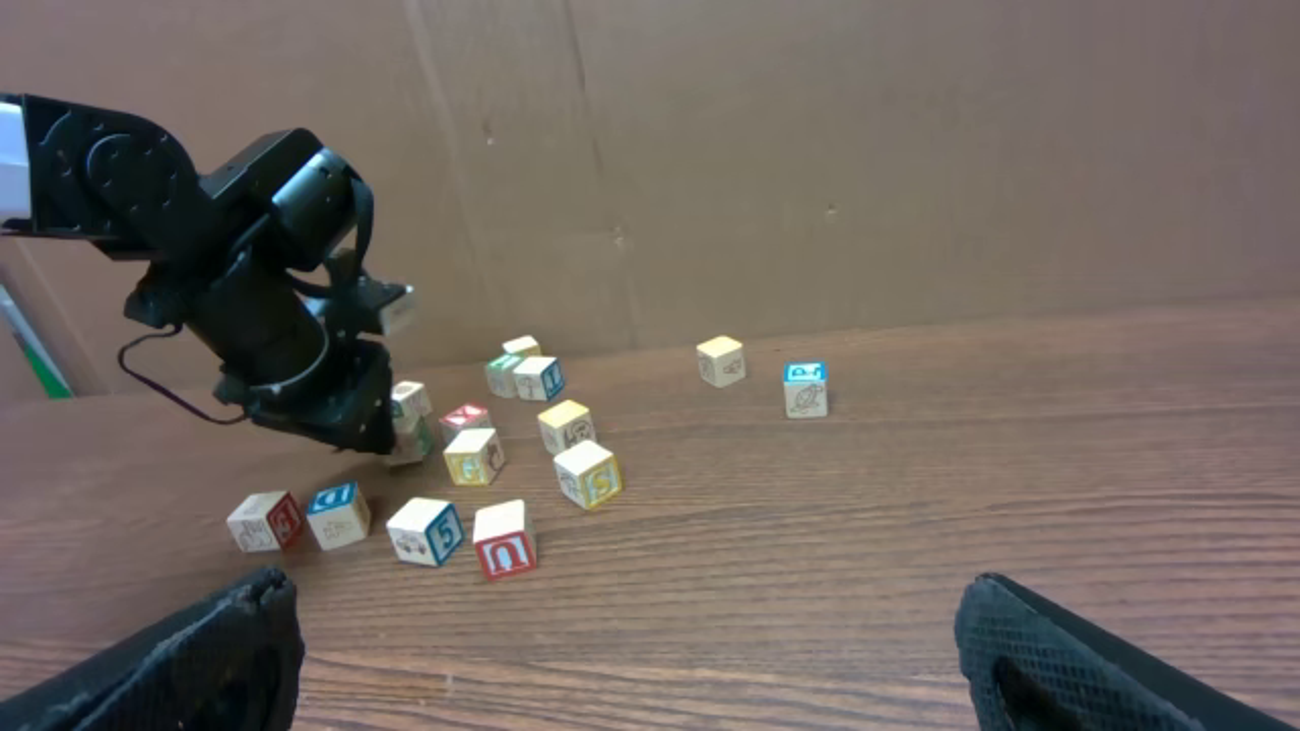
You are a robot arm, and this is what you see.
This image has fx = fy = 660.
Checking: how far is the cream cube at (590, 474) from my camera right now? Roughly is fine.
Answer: The camera sees the cream cube at (590, 474) at a depth of 43 cm.
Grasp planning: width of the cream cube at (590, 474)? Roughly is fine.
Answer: The cream cube at (590, 474) measures 4 cm across.
